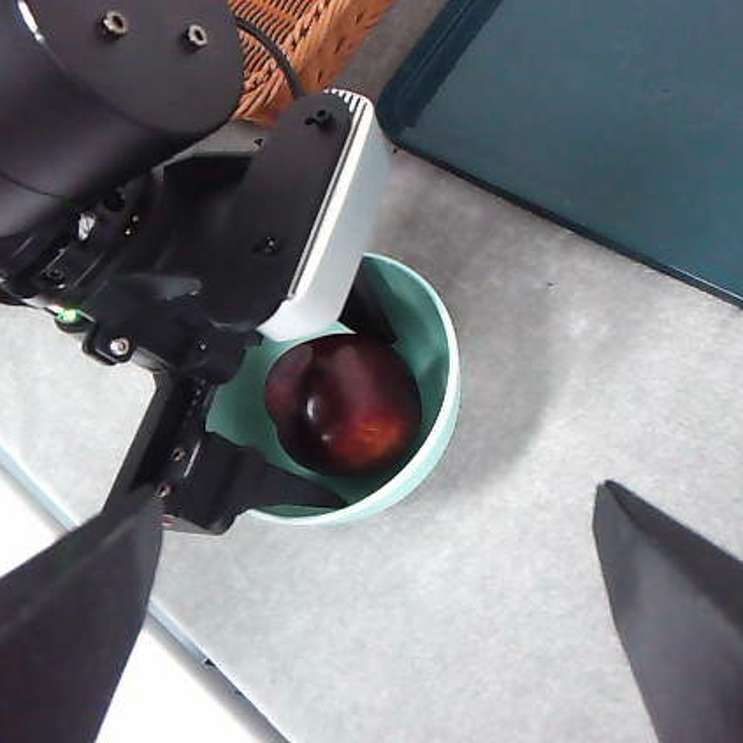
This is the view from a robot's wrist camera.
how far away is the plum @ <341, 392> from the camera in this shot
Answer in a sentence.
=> It's 313 millimeters away.
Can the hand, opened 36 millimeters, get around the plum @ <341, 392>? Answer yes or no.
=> No
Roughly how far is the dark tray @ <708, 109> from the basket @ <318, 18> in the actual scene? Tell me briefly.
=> Roughly 193 millimeters in a straight line.
